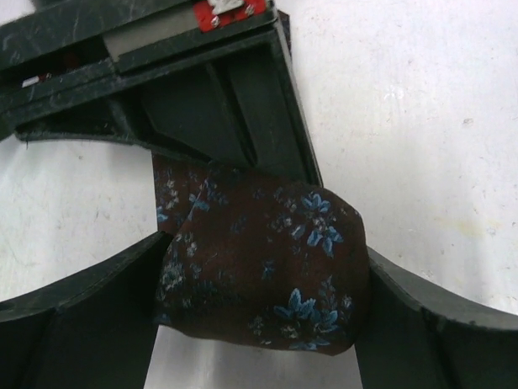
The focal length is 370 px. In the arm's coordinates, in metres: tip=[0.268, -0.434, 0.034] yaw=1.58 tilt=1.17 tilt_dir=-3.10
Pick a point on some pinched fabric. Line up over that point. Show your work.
Pinched fabric: pixel (262, 286)
Where the gripper would land: (254, 242)
Offset right in the picture ≈ 0.008 m
Offset up in the picture ≈ -0.020 m
Picture right, in the arm's axes = (cos(yaw), sin(yaw)) = (cos(1.58), sin(1.58)) = (-0.009, 1.000)
Picture up, in the arm's axes = (-sin(yaw), cos(yaw)) = (-1.000, -0.009)
Move = offset right · picture right + offset up · picture up = 0.008 · (-0.009, 1.000) + (-0.020) · (-1.000, -0.009) = (0.020, 0.008) m
Goal = tip + move = (0.268, -0.434) + (0.020, 0.008) = (0.288, -0.426) m
Length of the move = √(0.020² + 0.008²) = 0.022 m
Lined up to begin with (within 0.02 m)? 0.022 ≥ 0.02, so no
